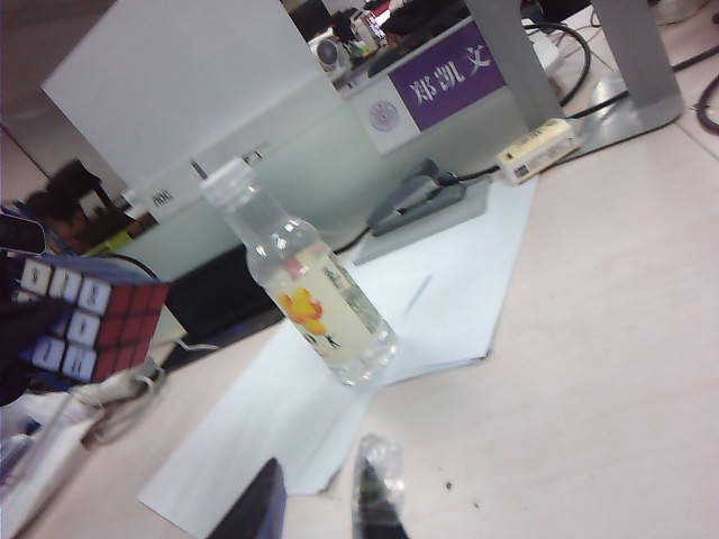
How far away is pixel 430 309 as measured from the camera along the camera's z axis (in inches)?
18.22

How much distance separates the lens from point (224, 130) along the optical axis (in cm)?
85.9

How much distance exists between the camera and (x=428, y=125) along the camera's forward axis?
2.059 ft

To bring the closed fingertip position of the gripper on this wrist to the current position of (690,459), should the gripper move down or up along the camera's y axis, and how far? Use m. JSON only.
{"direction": "down", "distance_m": 0.049}

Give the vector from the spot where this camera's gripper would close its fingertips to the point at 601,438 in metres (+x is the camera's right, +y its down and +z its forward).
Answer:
(0.130, 0.051, 0.169)

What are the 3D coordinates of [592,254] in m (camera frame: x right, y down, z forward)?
(0.173, -0.010, 0.392)

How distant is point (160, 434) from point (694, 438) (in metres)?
0.533

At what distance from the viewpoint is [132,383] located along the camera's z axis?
711 millimetres

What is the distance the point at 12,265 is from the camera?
339 millimetres

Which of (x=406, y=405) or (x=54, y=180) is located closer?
(x=406, y=405)

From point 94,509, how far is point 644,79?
71.4 cm

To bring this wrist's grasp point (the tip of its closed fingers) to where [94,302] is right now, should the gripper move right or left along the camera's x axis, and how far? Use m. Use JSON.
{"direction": "left", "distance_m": 0.135}

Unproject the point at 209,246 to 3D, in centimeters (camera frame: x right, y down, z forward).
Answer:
(-24.3, -3.3, 79.4)

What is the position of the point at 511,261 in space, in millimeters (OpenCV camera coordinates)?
(128, -6, 450)

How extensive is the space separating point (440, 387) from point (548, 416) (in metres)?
0.089

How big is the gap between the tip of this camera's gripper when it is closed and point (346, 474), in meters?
0.279

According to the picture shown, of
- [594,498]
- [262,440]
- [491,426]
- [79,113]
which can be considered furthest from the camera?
[79,113]

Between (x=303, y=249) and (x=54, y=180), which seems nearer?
(x=303, y=249)

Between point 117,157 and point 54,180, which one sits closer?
point 117,157

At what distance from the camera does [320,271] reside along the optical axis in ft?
1.293

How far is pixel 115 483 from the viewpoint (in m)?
0.553

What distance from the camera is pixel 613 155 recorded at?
1.626ft

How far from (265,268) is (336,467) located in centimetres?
15.5

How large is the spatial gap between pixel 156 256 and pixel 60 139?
176.02 inches

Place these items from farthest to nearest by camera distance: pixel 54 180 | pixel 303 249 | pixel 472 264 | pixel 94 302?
pixel 54 180 > pixel 472 264 > pixel 303 249 > pixel 94 302

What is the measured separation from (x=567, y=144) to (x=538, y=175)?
0.042m

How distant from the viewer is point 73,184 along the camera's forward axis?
2.054 m
